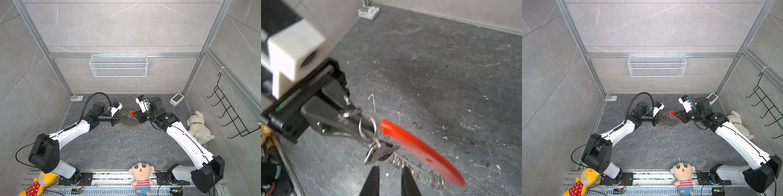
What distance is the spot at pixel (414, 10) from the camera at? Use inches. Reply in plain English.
Depth: 22.6 in.

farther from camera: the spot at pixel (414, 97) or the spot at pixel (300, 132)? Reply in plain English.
That would be the spot at pixel (414, 97).

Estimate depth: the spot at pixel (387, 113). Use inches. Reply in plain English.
Depth: 16.4 in.

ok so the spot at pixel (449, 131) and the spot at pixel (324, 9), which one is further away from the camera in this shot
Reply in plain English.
It's the spot at pixel (324, 9).

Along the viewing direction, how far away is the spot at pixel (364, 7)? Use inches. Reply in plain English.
Around 26.3 in.

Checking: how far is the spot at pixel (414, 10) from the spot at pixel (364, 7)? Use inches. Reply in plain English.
Close to 10.2 in.

